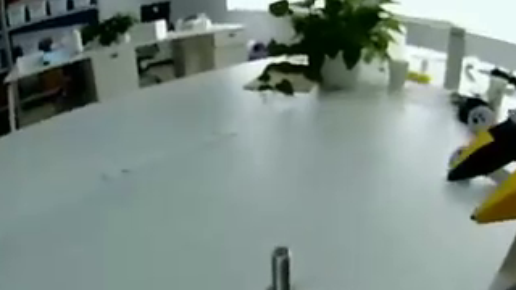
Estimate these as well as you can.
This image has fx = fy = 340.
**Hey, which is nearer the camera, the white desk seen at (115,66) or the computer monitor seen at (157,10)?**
The white desk.

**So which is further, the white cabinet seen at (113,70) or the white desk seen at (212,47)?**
The white desk.

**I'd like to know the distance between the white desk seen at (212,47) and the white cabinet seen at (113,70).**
103.9 centimeters.

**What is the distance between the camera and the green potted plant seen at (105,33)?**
286.2 centimeters.

